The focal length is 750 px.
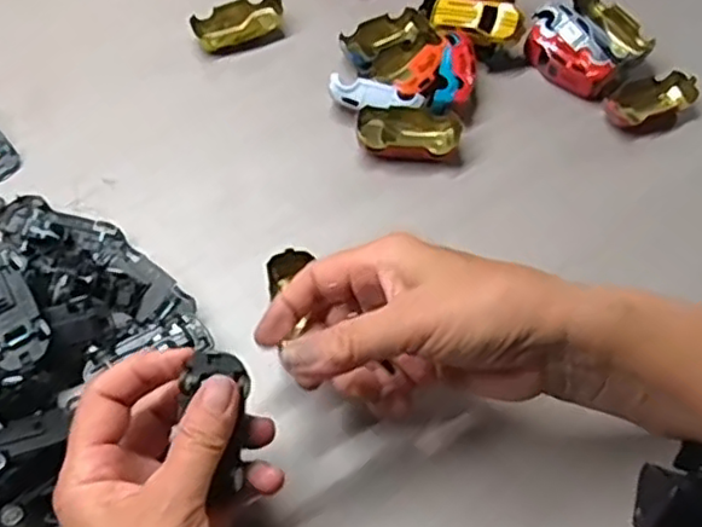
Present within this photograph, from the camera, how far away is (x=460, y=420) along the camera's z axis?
38.7 centimetres

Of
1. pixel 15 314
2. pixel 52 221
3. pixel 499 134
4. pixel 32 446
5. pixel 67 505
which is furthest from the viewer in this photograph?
pixel 499 134

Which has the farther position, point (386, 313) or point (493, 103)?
point (493, 103)

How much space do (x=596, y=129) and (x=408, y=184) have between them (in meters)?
0.132

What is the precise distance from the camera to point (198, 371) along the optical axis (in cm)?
32.2

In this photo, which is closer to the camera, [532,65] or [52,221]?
[52,221]

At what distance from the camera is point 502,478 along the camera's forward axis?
0.376 m

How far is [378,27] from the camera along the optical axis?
0.528 m

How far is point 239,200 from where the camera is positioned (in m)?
0.465

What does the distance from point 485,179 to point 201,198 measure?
0.181 metres

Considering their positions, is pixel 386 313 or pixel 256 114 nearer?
pixel 386 313

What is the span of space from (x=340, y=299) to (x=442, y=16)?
0.249 metres

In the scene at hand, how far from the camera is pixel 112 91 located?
50.3 cm

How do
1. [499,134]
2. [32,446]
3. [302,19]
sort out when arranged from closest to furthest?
[32,446], [499,134], [302,19]

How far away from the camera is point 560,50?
49.7cm

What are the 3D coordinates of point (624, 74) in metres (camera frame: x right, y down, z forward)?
(0.188, -0.131, 0.515)

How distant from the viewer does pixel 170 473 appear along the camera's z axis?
0.947ft

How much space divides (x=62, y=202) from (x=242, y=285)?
125 millimetres

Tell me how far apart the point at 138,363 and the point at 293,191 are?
18.1 cm

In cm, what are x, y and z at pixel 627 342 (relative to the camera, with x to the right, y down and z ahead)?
(11.5, 3.3, 31.0)

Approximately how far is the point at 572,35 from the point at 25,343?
0.388m

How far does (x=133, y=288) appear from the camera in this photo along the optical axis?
1.334 ft

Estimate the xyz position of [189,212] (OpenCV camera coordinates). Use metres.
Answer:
(-0.100, -0.032, 0.459)
